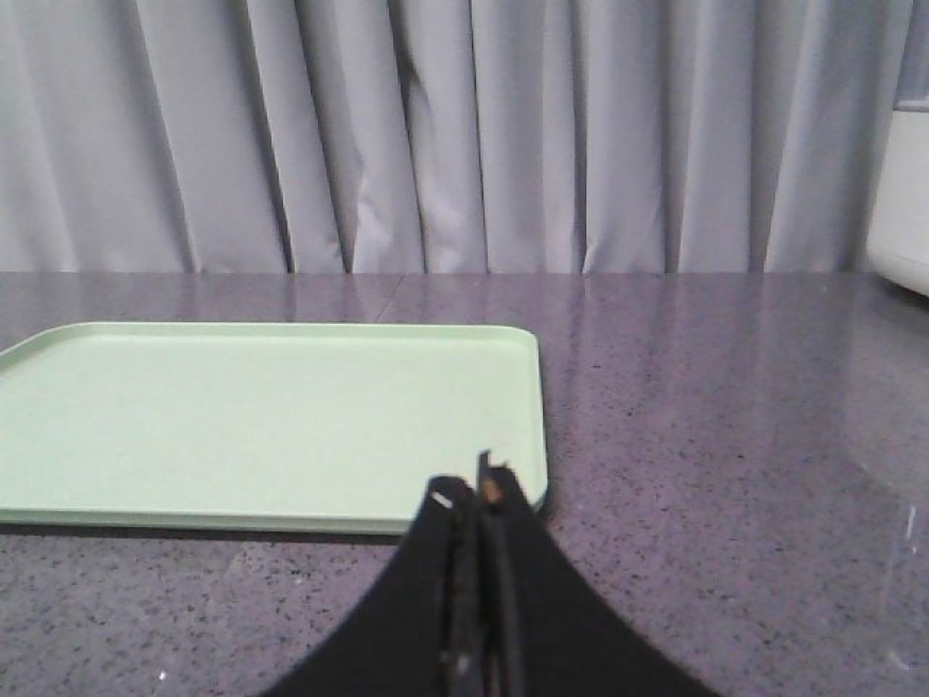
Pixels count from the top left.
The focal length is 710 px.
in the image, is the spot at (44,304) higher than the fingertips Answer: yes
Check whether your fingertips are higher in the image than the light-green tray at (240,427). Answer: no
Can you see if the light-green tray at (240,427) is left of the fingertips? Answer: yes
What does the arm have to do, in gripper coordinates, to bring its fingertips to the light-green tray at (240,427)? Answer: 0.130 m left, then 0.123 m down, then 0.264 m forward
